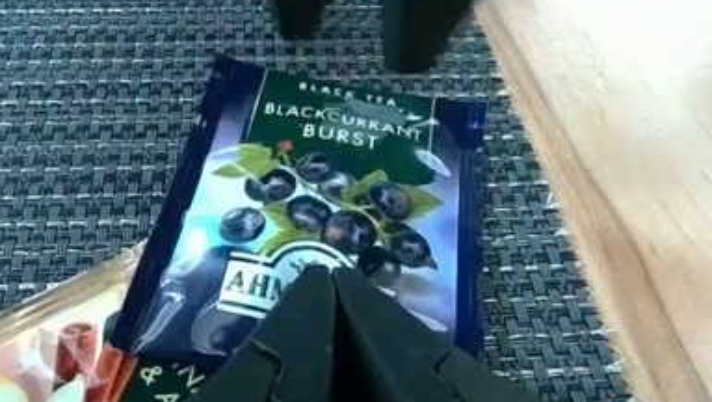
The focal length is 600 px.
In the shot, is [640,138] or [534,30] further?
[534,30]

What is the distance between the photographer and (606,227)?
0.207m

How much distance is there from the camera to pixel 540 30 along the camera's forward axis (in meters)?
0.258

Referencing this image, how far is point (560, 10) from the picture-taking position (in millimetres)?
267

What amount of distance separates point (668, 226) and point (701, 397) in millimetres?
58

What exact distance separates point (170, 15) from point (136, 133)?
0.191ft

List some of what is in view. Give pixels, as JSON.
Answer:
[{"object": "blue blackcurrant tea sachet", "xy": [329, 220]}, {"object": "orange sachet", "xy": [12, 388]}]

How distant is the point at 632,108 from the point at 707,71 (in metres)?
0.042

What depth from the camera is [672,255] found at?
0.205 meters

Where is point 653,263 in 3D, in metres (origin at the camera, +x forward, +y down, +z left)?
(0.202, 0.020, -0.093)

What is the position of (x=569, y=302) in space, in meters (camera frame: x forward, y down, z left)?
(0.186, 0.030, -0.062)

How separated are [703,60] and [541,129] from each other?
0.086 meters

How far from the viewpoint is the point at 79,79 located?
7.82 inches

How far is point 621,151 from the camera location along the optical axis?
0.227 m

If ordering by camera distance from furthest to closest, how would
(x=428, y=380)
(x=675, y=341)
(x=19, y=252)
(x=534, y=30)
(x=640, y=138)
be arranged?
(x=534, y=30) → (x=640, y=138) → (x=675, y=341) → (x=19, y=252) → (x=428, y=380)

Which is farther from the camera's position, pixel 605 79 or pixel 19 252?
pixel 605 79

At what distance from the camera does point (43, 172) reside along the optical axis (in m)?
0.177

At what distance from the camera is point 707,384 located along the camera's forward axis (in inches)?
7.08
